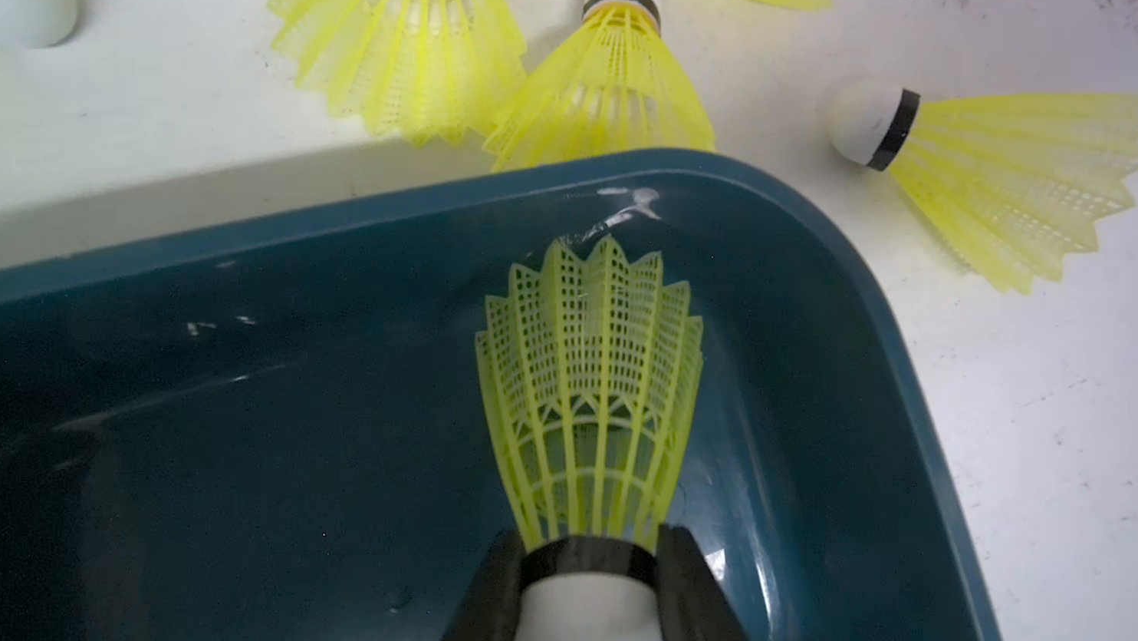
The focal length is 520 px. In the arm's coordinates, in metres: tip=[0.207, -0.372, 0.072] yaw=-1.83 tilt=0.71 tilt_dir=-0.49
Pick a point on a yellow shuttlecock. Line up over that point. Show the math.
Yellow shuttlecock: pixel (1011, 168)
Going straight down, the gripper lands at: (596, 551)
Offset right in the image ≈ 0.134 m
Offset up in the image ≈ 0.087 m
Image right, in the arm's axes = (cos(yaw), sin(yaw)) = (cos(-1.83), sin(-1.83)) = (-0.256, -0.967)
Image up, in the arm's axes = (-sin(yaw), cos(yaw)) = (0.967, -0.256)
Move = offset right · image right + offset up · image up = 0.134 · (-0.256, -0.967) + 0.087 · (0.967, -0.256) = (0.050, -0.152) m
Goal = tip + move = (0.207, -0.372) + (0.050, -0.152) = (0.257, -0.524) m
Length of the move = √(0.050² + (-0.152)²) = 0.160 m
Already lined up (within 0.02 m)? 0.160 ≥ 0.02, so no
